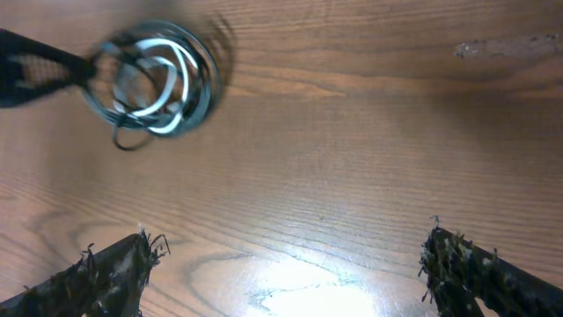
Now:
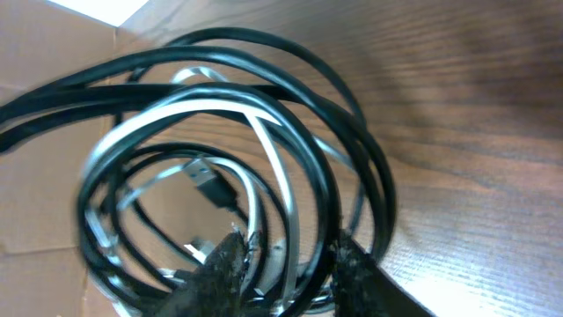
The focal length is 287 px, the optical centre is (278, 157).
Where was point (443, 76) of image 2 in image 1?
[239, 35]
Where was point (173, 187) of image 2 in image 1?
[36, 119]
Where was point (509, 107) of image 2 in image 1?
[263, 53]
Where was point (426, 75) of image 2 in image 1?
[231, 34]
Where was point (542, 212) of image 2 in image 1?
[269, 103]
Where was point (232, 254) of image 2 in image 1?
on the gripper
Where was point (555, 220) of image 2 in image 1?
[273, 105]
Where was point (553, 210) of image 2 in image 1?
[273, 101]
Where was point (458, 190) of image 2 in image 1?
[239, 96]
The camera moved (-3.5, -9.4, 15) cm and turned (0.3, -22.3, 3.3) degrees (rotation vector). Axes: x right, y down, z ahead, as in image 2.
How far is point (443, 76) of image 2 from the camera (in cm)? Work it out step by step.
Same point in image 1: (239, 35)
Lens distortion: small
Without the rotation = (239, 35) rotated by (-0.3, 22.3, -3.3) degrees = (345, 34)
Disparity in x = 345 - 443 = -98 px
Pixels from centre = 345 - 278 = 67 px
Depth = (focal length · move right - pixels from centre · move ahead) / disparity = (287 · (-3.5) - 67 · 15) / (-98) = (-1004.5 - 1005) / (-98) = -2009.5 / (-98) = 20.5 cm
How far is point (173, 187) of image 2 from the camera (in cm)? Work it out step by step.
Same point in image 1: (36, 119)
Lens distortion: small
Without the rotation = (36, 119) rotated by (-0.3, 22.3, -3.3) degrees = (184, 136)
Disparity in y = 136 - 187 = -51 px
Pixels from centre = 136 - 157 = -21 px
Depth = (focal length · move down - pixels from centre · move ahead) / disparity = (287 · (-9.4) - (-21) · 15) / (-51) = (-2697.8 - (-315)) / (-51) = -2382.8 / (-51) = 46.7 cm
